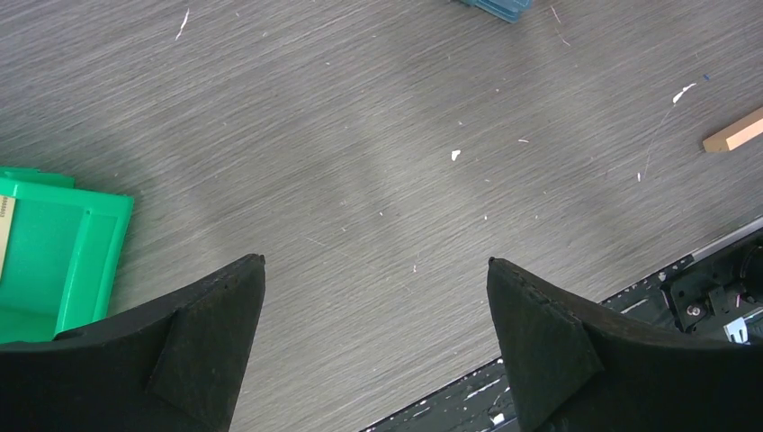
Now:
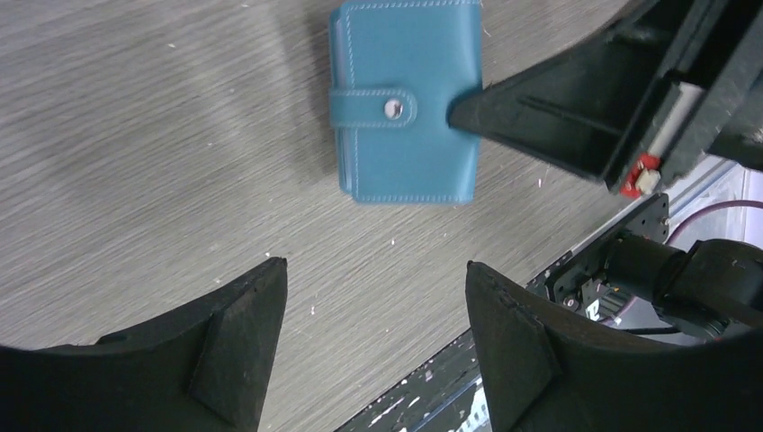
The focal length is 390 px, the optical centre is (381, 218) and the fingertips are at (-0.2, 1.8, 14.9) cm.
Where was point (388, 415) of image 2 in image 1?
[483, 393]
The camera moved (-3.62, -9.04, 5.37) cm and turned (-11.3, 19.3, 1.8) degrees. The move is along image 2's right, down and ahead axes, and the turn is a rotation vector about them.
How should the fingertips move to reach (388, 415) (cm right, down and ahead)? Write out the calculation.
In image 1: (483, 393)
Lens distortion: small
Corrected for the turn = (483, 393) rotated by (11.3, -19.3, -1.8) degrees = (351, 302)
Disparity in y = 302 − 415 = -113 px
Pixels from centre = 302 − 218 = 84 px
Depth = (focal length × move down − pixels from centre × move ahead) ÷ disparity = (390 × (-9.04) − 84 × 5.37) ÷ (-113) = (-3525.6 − 451.08) ÷ (-113) = -3976.68 ÷ (-113) = 35.2 cm
Right of the camera = (x − centre x) × depth ÷ focal length = (388 − 381) × 35.2 ÷ 390 = 0.6 cm
Down from the camera = (y − centre y) × depth ÷ focal length = (415 − 218) × 35.2 ÷ 390 = 17.8 cm
Offset = (right, down, depth) − fingertips = (0.6, 17.8, 35.2) − (-0.2, 1.8, 14.9) = (0.8, 16.0, 20.3) cm
Would the fingertips close on that exact spot? no
